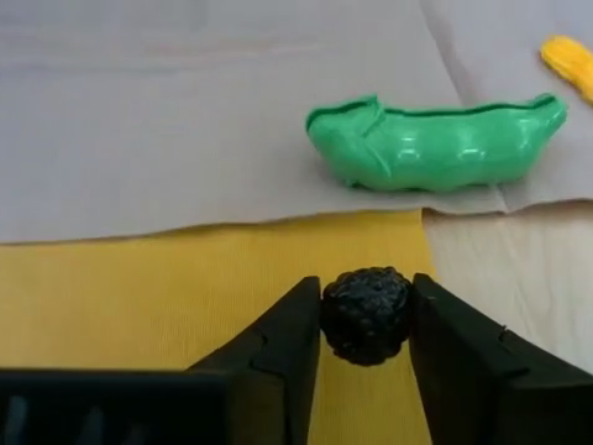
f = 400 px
[request] For the log: distance between the yellow cloth @ (109, 297) and the small black bumpy berry @ (367, 317) in inches? A rough figure will do.
[reply] ~3 inches
[request] Tell me how far into the scene the spot at (514, 158) sits, measured from the camera. (Unit: inches) A rough figure will do.
[reply] ~5 inches
[request] Between the beige cloth @ (171, 135) and the green pea pod @ (435, 142), which is at greater depth?
[reply] the beige cloth
[request] What depth does the camera see the small black bumpy berry @ (367, 317) at in inches? A rough figure will do.
[reply] ~4 inches
[request] Find which of the yellow cloth @ (109, 297) and the spot at (311, 364) lies farther from the camera.
[reply] the yellow cloth @ (109, 297)
[request] Estimate depth: the spot at (206, 236). (Unit: inches) A rough figure will do.
[reply] ~5 inches
